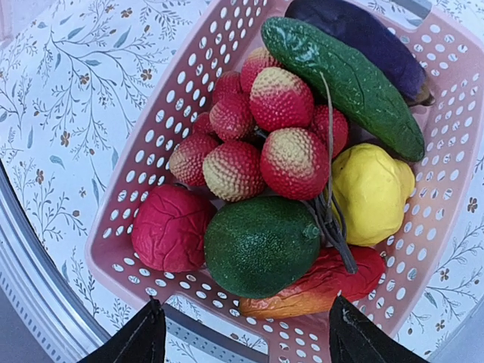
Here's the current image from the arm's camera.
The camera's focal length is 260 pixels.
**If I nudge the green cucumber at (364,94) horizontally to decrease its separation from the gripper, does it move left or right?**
Left.

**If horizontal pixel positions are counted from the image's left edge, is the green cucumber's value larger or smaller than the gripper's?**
Larger.

